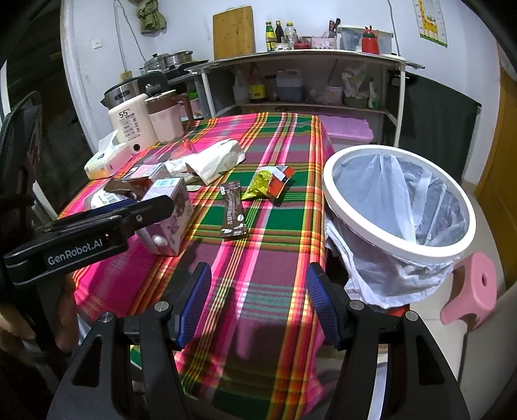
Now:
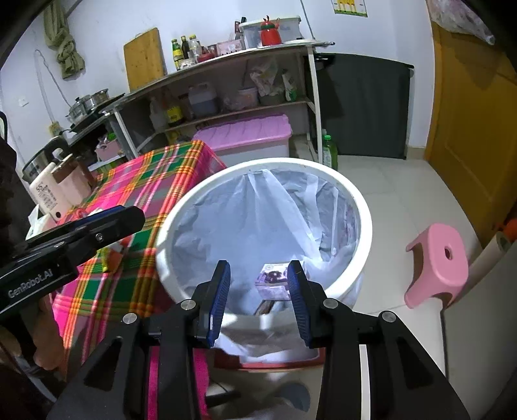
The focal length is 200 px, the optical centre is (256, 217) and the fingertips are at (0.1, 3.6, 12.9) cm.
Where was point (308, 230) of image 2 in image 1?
[411, 216]
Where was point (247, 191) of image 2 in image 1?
[375, 168]
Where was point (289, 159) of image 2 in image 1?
[411, 153]
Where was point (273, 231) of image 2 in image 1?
[383, 209]
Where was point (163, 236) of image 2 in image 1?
[328, 178]
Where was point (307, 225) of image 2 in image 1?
[411, 211]
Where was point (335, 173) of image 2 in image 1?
[445, 173]
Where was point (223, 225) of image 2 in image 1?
[354, 190]
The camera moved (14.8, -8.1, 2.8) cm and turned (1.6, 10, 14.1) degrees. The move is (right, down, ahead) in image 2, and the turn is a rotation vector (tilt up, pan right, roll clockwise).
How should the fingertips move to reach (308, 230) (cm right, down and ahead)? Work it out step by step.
Same point in image 1: (411, 216)
Lens distortion: too large to triangulate
Estimated depth: about 32.0 cm
Right of the camera: about 8.5 cm
Down from the camera: about 2.2 cm
Offset = (right, down, depth) - fingertips = (8.5, 2.2, 32.0) - (0.1, 3.6, 12.9) = (8.4, -1.4, 19.1) cm
Between the fingers? no
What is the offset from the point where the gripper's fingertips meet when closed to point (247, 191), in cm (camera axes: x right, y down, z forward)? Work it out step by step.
Same point in image 1: (375, 168)
Lens distortion: too large to triangulate
Estimated depth: about 31.3 cm
Right of the camera: about -1.6 cm
Down from the camera: about -4.2 cm
Offset = (right, down, depth) - fingertips = (-1.6, -4.2, 31.3) - (0.1, 3.6, 12.9) = (-1.7, -7.8, 18.4) cm
Between the fingers? no
